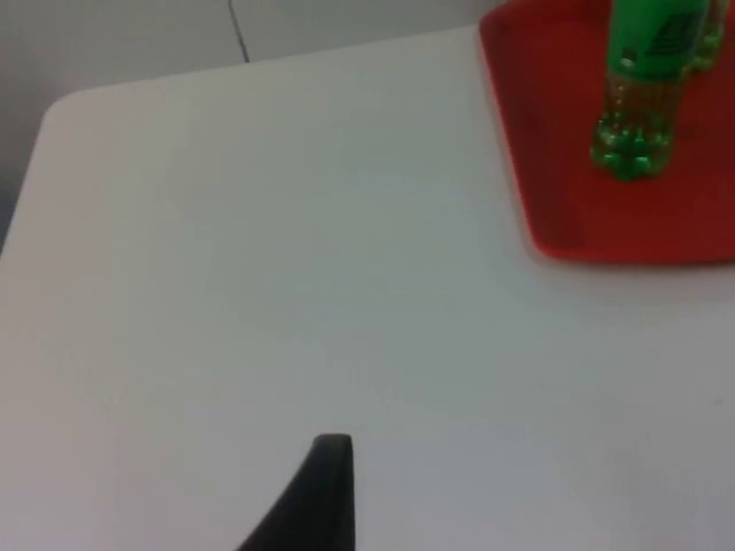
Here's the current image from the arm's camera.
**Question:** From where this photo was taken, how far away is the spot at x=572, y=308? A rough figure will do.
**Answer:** Roughly 0.50 metres.

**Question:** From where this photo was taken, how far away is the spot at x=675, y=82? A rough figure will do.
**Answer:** Roughly 0.50 metres.

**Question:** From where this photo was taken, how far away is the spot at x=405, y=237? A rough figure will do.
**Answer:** Roughly 0.56 metres.

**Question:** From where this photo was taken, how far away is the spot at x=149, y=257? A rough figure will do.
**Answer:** Roughly 0.58 metres.

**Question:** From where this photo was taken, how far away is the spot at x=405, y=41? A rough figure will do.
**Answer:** Roughly 0.74 metres.

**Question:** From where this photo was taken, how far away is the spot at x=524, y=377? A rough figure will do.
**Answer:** Roughly 0.47 metres.

